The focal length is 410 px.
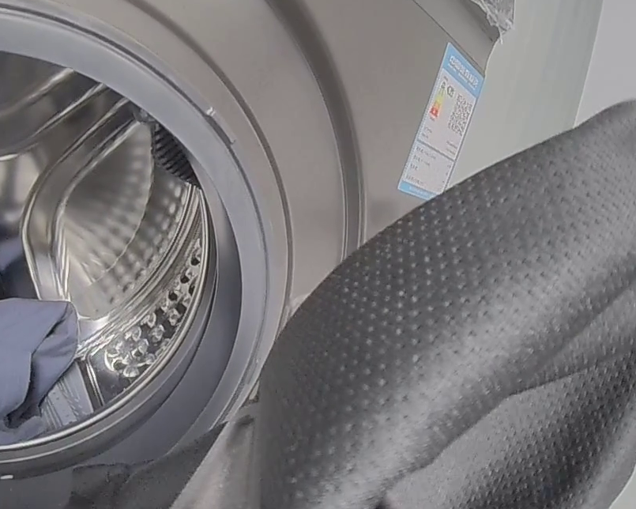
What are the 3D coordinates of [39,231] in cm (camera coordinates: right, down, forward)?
(-30.3, -1.7, 38.8)

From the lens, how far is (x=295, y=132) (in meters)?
0.220

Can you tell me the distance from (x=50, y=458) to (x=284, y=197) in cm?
27.2

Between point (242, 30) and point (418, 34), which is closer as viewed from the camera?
point (242, 30)

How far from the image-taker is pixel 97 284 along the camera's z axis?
1.643 ft

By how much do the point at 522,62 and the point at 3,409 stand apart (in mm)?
1834

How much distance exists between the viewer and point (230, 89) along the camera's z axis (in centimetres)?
18.7

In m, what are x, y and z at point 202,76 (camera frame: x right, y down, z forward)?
(-0.053, -0.082, 0.174)

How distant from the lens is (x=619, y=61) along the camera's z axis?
1.924m

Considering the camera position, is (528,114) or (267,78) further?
(528,114)

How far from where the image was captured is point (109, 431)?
292 millimetres

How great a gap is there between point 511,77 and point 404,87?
1.500 m

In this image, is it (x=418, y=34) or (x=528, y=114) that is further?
(x=528, y=114)

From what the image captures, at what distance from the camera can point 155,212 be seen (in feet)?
1.704

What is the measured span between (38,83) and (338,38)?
0.326m

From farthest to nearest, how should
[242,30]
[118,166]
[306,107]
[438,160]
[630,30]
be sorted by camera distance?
[630,30] → [118,166] → [438,160] → [306,107] → [242,30]

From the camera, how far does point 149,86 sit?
153 millimetres

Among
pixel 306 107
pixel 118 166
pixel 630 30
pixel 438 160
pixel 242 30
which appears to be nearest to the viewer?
pixel 242 30

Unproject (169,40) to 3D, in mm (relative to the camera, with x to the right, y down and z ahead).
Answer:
(-65, -93, 157)

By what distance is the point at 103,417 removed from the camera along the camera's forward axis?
300 mm

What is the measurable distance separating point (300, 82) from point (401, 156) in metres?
0.095

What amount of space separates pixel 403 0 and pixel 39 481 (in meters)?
0.417

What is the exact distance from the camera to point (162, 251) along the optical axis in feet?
1.799
